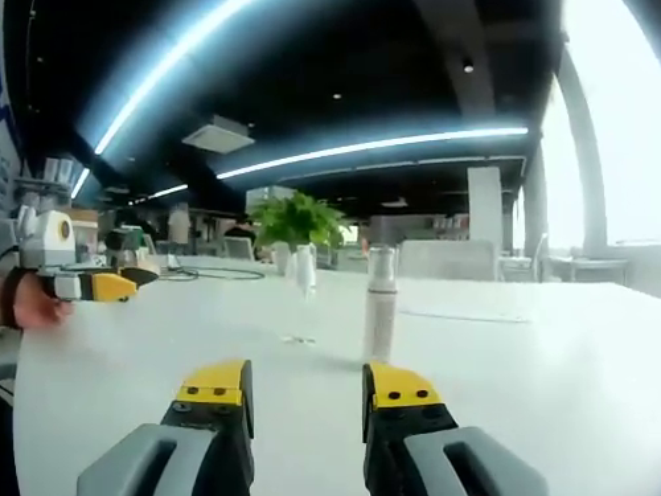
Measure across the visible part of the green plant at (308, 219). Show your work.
Actual size ≈ 30.6 cm
Edge pixels: (255, 221), (340, 218)
Size in the image = √((340 - 255)² + (221 - 218)²) = 85 px
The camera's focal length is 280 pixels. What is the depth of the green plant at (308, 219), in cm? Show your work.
Depth = focal length × actual size / size in the image = 280 × 30.6 / 85 = 100.8 cm
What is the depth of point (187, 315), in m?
0.41
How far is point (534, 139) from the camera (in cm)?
331.2
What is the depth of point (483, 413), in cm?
14.8
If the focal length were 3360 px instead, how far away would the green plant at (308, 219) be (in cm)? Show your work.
Depth = focal length × actual size / size in the image = 3360 × 30.6 / 85 = 1209.6 cm
